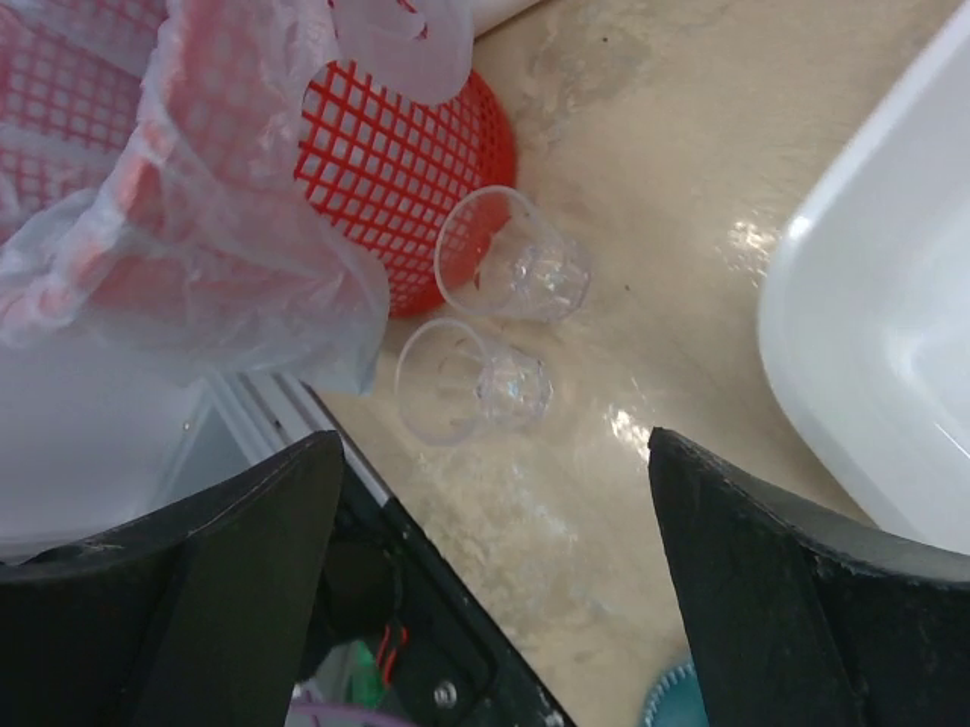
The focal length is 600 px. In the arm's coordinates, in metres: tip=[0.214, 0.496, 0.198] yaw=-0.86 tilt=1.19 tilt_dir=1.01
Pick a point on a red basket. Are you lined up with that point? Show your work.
Red basket: pixel (385, 165)
Spot straight below the gripper: (713, 471)
Gap right in the image ≈ -0.095 m
Gap up in the image ≈ 0.135 m
Image right, in the arm's axes = (cos(yaw), sin(yaw)) = (cos(-0.86), sin(-0.86)) = (0.652, -0.758)
Image up, in the arm's axes = (-sin(yaw), cos(yaw)) = (0.758, 0.652)
Move = gap right × image right + gap up × image up = -0.095 × (0.652, -0.758) + 0.135 × (0.758, 0.652) = (0.040, 0.160) m
Goal = tip + move = (0.214, 0.496) + (0.040, 0.160) = (0.254, 0.656) m
Length of the move = √(0.040² + 0.160²) = 0.165 m
Lined up (within 0.02 m)? 0.165 ≥ 0.02, so no
